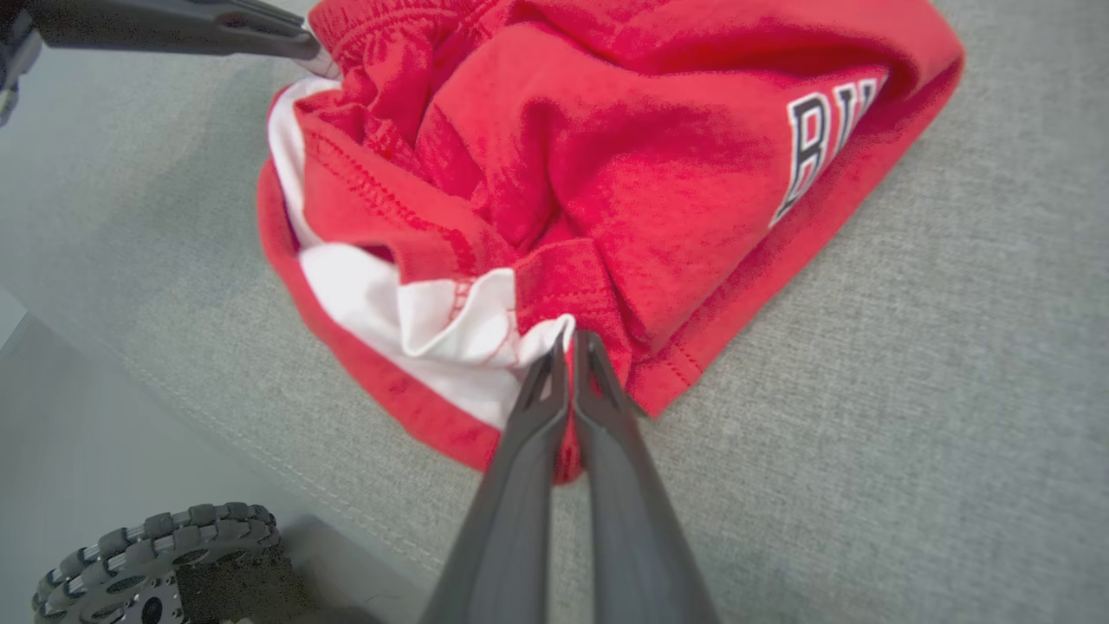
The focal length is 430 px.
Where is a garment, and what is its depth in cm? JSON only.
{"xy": [606, 157], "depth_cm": 9.8}
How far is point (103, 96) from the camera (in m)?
0.349
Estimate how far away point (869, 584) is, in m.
0.094
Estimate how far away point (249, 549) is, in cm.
42.9
